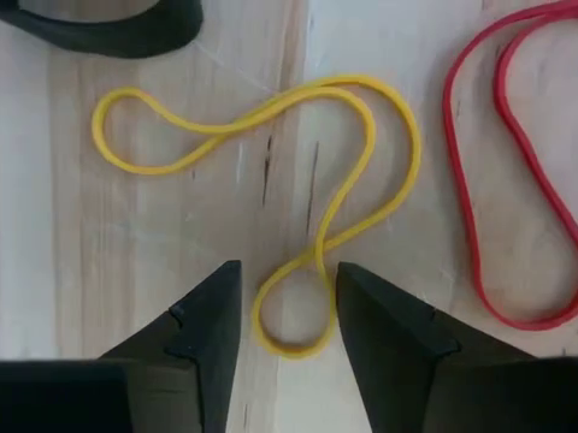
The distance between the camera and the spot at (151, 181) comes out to 0.117m.
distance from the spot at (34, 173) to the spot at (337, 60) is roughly 0.100m
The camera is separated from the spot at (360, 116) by 0.112m.
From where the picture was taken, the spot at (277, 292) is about 0.120m away.
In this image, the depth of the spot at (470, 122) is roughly 0.111m.
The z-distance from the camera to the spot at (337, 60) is 0.110m.
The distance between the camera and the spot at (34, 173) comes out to 0.119m.
